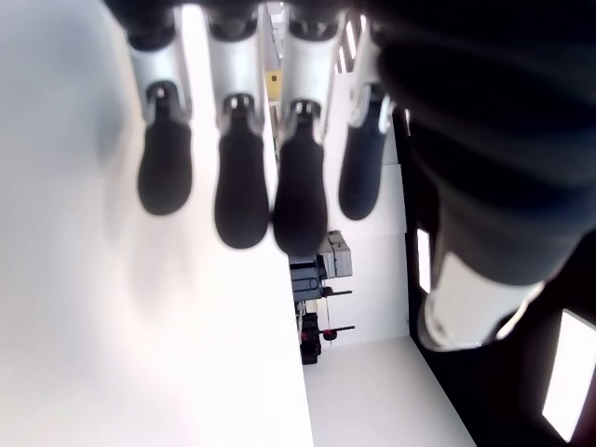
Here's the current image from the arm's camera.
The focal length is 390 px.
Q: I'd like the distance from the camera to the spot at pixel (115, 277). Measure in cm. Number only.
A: 9
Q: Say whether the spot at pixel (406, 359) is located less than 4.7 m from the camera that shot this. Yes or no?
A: Yes
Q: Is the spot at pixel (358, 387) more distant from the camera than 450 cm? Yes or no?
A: No
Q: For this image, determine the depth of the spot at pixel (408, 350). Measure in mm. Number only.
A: 3124
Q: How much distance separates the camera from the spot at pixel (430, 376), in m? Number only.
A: 2.77
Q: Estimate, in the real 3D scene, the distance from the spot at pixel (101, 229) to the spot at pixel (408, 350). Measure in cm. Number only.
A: 338
